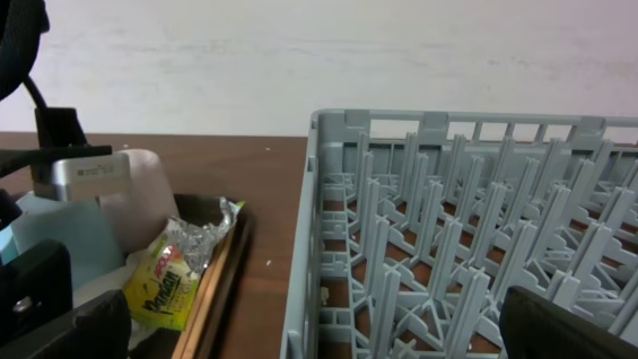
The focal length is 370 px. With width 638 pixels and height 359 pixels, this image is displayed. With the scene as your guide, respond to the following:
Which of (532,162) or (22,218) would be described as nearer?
(22,218)

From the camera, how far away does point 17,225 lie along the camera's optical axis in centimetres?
26.6

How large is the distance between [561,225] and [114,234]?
44.2cm

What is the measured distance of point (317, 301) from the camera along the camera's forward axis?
28.5cm

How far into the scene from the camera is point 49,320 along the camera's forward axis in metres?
0.164

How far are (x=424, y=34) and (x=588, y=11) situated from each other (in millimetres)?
230

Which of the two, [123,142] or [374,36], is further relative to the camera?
[123,142]

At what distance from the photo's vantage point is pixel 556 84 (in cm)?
56.9

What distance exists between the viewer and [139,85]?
0.576m

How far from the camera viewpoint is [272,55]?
0.554m

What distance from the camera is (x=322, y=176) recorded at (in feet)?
1.493

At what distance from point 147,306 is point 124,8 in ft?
1.471

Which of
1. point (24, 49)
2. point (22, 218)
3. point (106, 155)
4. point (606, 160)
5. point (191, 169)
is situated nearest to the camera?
point (24, 49)

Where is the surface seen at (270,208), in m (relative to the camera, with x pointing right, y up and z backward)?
(-0.057, -0.034, -0.431)

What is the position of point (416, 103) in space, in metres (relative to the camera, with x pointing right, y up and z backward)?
(0.154, 0.121, -0.586)

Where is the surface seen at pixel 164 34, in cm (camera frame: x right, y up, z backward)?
(-22.9, 21.4, -54.0)

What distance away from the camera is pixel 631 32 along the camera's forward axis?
533mm

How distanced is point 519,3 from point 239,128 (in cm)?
45.3

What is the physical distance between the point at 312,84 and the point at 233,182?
0.205 meters

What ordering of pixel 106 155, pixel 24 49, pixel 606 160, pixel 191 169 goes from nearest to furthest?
pixel 24 49, pixel 106 155, pixel 606 160, pixel 191 169

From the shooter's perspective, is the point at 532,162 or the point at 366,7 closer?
the point at 532,162

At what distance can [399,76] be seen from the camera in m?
0.567

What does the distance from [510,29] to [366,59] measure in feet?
0.691
